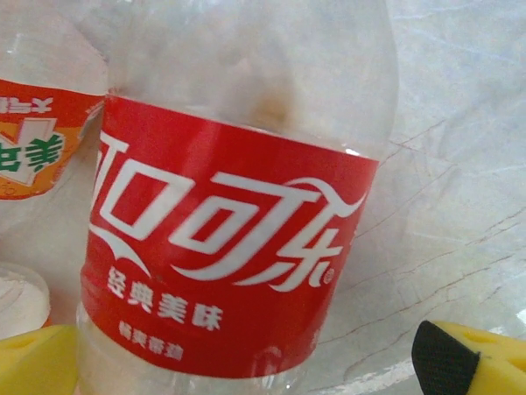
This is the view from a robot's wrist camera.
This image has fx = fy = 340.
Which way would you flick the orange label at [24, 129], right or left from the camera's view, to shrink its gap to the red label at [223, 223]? right
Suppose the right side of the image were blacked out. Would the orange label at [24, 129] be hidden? no
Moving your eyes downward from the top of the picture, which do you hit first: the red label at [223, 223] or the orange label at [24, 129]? the orange label
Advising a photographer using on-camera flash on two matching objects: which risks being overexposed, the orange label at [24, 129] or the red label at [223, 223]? the red label
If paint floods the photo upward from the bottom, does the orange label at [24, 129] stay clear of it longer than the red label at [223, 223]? yes
